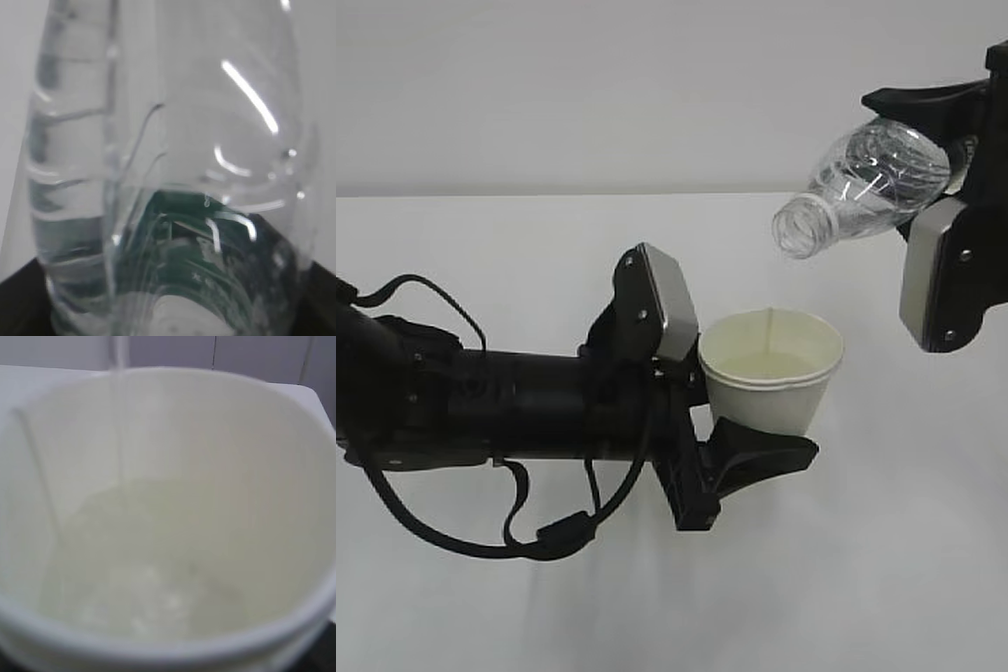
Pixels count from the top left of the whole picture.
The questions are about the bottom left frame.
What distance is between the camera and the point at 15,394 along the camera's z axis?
0.469m

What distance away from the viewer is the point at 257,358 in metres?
1.461

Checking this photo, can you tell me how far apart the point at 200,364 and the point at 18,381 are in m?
1.112

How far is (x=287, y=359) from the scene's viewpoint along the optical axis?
146.8cm

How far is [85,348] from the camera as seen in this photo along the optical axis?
73.0cm

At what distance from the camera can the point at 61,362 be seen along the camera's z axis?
70.1 centimetres

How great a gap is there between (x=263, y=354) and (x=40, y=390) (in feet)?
3.997

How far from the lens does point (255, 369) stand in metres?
1.488

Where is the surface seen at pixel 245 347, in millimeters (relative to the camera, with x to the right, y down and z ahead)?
(320, -650, 1433)

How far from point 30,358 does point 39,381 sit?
18.9 centimetres

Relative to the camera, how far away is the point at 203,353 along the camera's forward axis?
144.1 centimetres

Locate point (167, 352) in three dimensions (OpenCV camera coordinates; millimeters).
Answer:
(-2, -626, 1411)

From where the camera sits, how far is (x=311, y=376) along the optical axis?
1.522 metres
